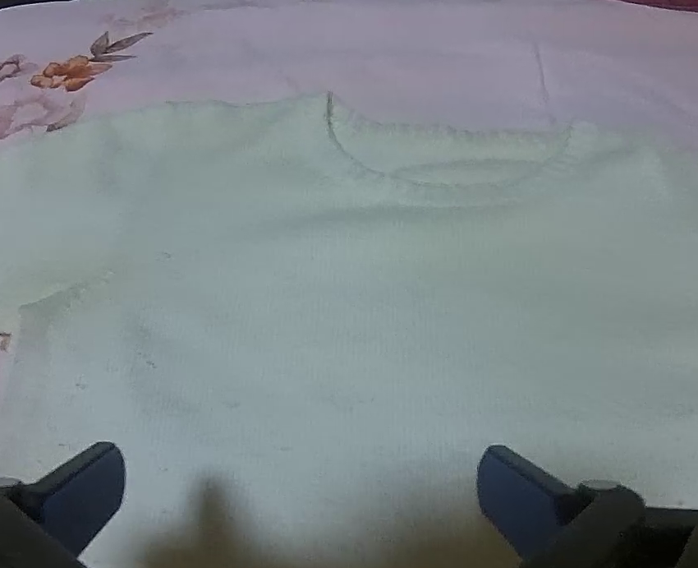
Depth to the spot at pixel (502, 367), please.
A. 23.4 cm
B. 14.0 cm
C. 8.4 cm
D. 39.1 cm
A

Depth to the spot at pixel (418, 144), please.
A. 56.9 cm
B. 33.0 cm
B

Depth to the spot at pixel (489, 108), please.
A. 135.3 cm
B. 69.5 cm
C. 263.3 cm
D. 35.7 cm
D

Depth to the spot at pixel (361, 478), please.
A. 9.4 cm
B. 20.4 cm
B

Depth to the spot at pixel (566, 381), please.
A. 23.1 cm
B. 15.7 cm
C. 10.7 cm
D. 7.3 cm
A

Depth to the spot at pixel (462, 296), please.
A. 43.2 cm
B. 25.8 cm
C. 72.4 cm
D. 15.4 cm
B

